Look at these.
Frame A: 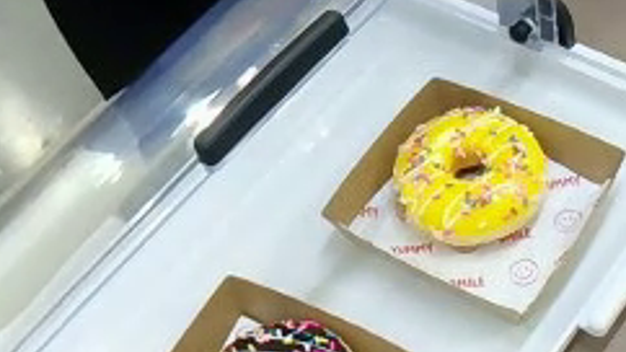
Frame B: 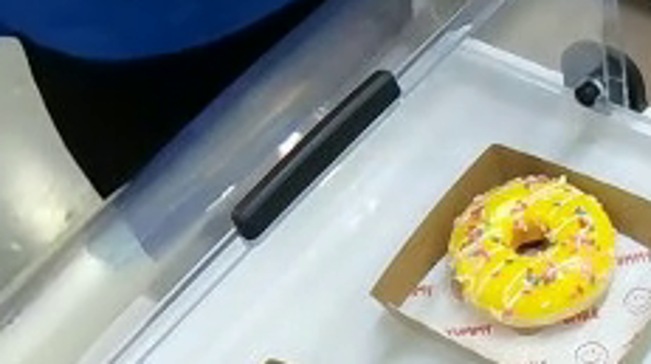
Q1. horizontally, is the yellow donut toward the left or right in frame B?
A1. right

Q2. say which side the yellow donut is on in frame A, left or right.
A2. right

